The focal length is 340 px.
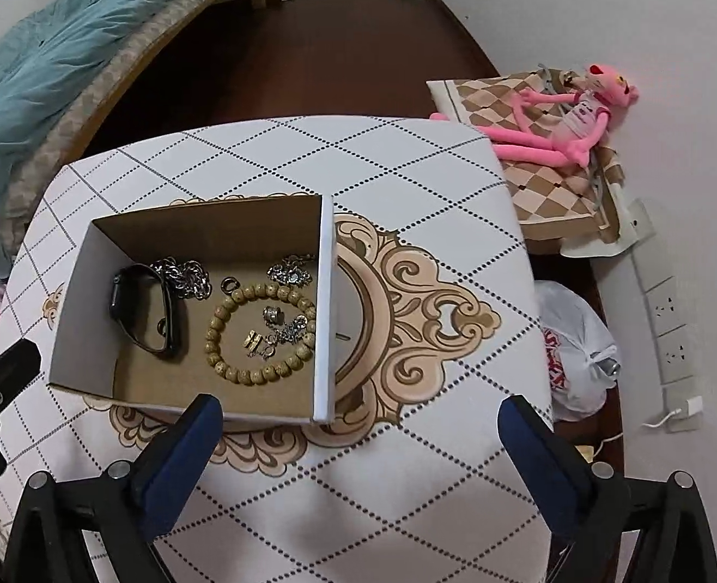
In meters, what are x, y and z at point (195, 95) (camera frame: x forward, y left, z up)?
(1.032, 0.629, 0.767)

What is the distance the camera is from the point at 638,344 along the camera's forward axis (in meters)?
0.478

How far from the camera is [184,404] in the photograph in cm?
19.6

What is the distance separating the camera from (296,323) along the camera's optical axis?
0.217 m

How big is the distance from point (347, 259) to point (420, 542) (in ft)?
0.653

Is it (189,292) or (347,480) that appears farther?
(189,292)

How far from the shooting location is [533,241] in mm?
546

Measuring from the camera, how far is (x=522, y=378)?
0.671ft

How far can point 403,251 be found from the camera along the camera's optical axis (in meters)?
0.243

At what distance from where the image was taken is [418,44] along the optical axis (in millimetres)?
1188

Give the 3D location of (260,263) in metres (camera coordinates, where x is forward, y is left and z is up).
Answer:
(0.235, 0.071, 0.020)

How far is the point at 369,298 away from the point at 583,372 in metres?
0.453

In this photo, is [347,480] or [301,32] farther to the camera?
[301,32]

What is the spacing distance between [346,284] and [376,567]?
191 millimetres

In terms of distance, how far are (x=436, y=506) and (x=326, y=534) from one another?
0.070 meters

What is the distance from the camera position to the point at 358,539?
0.165m

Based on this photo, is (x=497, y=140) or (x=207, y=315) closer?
(x=207, y=315)

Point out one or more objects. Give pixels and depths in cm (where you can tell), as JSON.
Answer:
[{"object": "pink plush toy", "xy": [564, 117], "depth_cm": 52.9}, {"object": "wooden bead bracelet", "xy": [261, 332]}, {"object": "table", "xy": [417, 166], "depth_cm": 27.8}, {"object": "black wristband", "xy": [144, 313], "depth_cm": 22.0}, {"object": "open cardboard box", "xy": [327, 308], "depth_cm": 15.0}, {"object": "plastic bag", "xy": [575, 352], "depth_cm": 47.1}]
